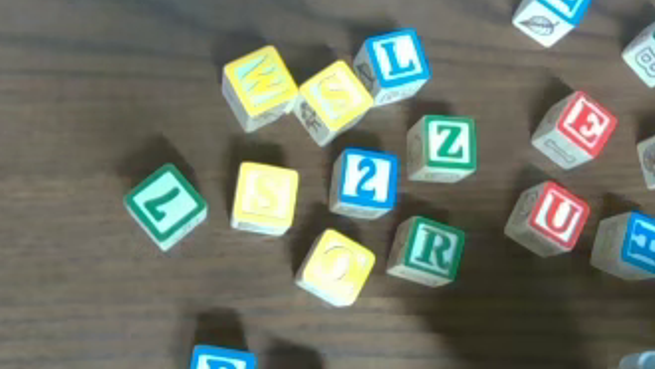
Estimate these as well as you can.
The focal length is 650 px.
the point at (445, 143) depth from viewpoint = 35.5 centimetres.
the point at (225, 127) depth value = 36.4 centimetres.
the point at (388, 16)/the point at (74, 229) farther from lens = The point at (388, 16).
the point at (24, 0) distance from lens = 35.9 centimetres.
sensor-to-point at (403, 326) distance = 35.8 centimetres.
camera-to-point at (392, 8) distance = 40.2 centimetres.
distance from the point at (388, 16) to the point at (24, 0) = 20.6 centimetres.
